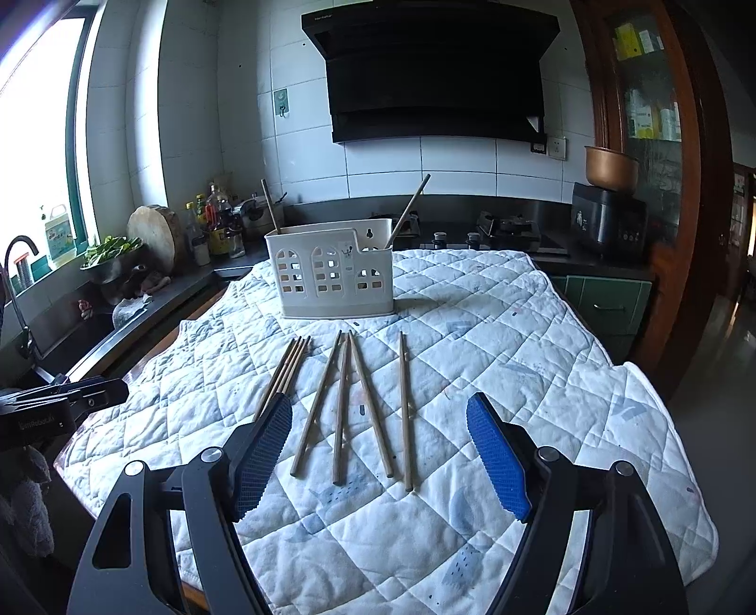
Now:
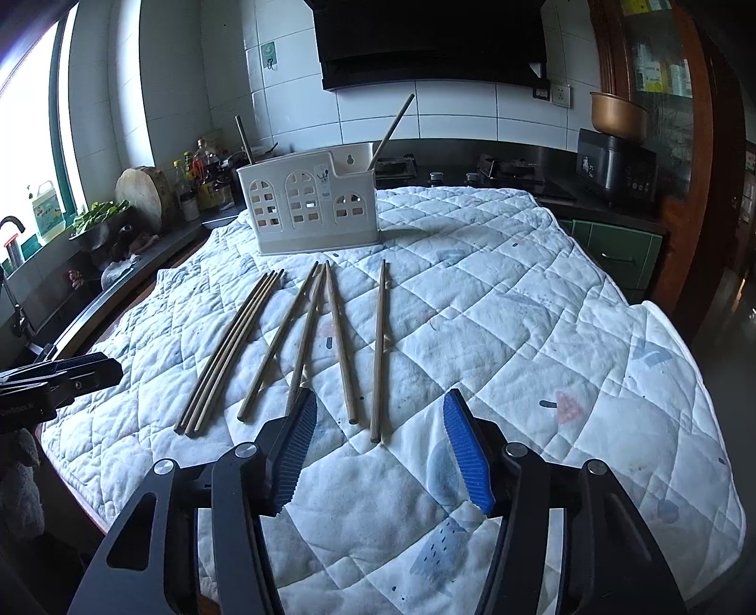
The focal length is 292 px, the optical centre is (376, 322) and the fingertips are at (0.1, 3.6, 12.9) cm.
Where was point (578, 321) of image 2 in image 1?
[567, 385]
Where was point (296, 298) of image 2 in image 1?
[327, 367]
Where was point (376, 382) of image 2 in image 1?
[405, 444]
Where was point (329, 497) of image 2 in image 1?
[377, 534]
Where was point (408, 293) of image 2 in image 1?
[424, 365]
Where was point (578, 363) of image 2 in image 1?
[565, 422]
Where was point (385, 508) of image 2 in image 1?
[420, 539]
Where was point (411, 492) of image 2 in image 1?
[439, 526]
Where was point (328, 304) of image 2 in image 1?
[356, 374]
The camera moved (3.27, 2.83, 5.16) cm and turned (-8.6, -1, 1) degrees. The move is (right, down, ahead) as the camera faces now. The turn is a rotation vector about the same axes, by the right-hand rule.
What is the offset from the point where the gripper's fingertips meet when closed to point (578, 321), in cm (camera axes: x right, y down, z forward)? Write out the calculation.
Same point in image 1: (567, 385)
Lens distortion: too large to triangulate
Depth ≈ 23.5 cm
Right of the camera ≈ 19.7 cm
Down from the camera ≈ -0.1 cm
From the fingertips = (right, down, depth) − fingertips = (19.7, -0.1, 23.5) − (0.1, 3.6, 12.9) = (19.6, -3.7, 10.6) cm
Between the fingers? no
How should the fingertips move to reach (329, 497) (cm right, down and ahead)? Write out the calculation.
Same point in image 1: (377, 534)
Lens distortion: too large to triangulate
Depth ≈ 14.4 cm
Right of the camera ≈ -2.7 cm
Down from the camera ≈ 10.0 cm
From the fingertips = (right, down, depth) − fingertips = (-2.7, 10.0, 14.4) − (0.1, 3.6, 12.9) = (-2.8, 6.4, 1.5) cm
Between the fingers? no
